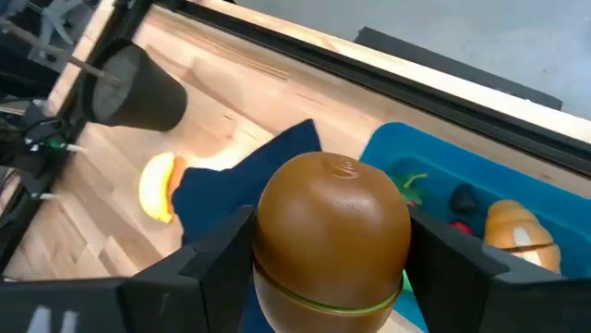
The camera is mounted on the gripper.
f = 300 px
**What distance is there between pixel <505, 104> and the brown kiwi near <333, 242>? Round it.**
0.26m.

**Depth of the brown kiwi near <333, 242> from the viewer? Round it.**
0.08m.

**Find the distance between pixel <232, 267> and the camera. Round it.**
0.08m.

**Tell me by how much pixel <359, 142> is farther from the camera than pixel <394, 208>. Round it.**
0.24m.

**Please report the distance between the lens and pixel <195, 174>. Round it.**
0.38m.

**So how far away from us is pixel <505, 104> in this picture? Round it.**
0.26m.

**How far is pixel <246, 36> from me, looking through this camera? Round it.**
0.42m.

